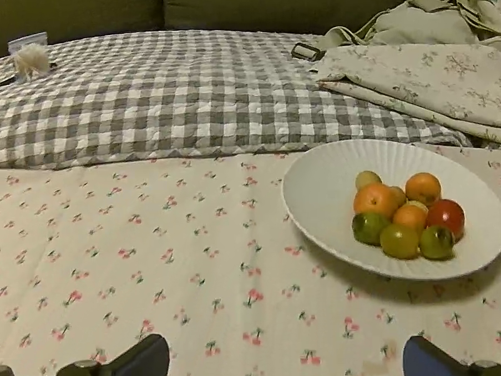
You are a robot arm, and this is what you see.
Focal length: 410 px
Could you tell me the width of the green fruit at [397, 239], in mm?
I'd estimate 32 mm.
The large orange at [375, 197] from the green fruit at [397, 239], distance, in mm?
About 56 mm apart.
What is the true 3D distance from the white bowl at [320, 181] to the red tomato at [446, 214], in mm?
My estimate is 129 mm.
